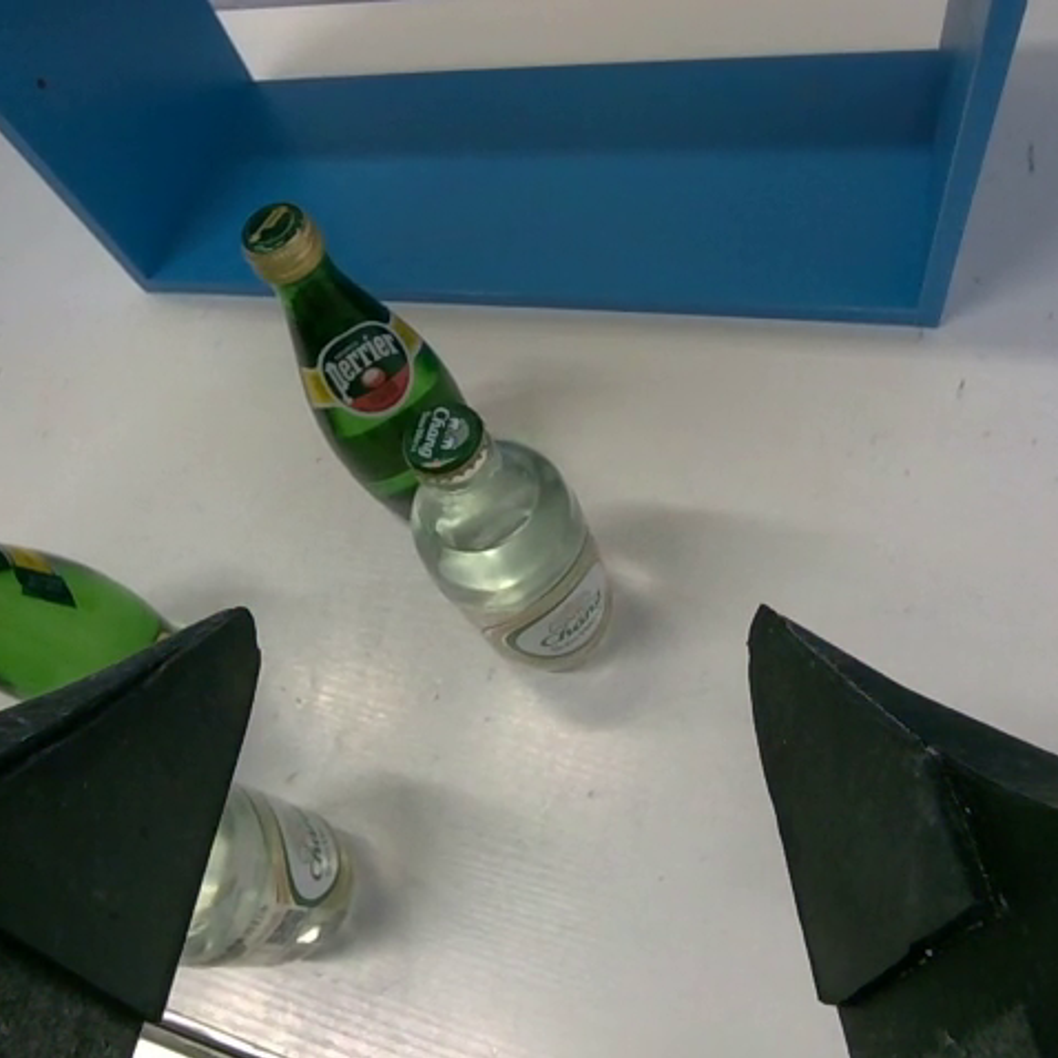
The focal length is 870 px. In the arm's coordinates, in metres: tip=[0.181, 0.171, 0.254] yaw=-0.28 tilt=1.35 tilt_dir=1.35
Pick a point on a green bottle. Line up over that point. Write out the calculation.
Green bottle: at (27, 618)
Spot straight below the gripper: (666, 828)
Error right in the image ≈ -0.248 m
Error up in the image ≈ 0.073 m
Image right, in the arm's axes = (cos(yaw), sin(yaw)) = (cos(-0.28), sin(-0.28)) = (0.961, -0.276)
Image up, in the arm's axes = (-sin(yaw), cos(yaw)) = (0.276, 0.961)
Move = error right × image right + error up × image up = -0.248 × (0.961, -0.276) + 0.073 × (0.276, 0.961) = (-0.218, 0.139) m
Goal = tip + move = (0.181, 0.171) + (-0.218, 0.139) = (-0.037, 0.310) m
Distance to move = √((-0.218)² + 0.139²) = 0.259 m
Already lined up (within 0.02 m)? 0.259 ≥ 0.02, so no
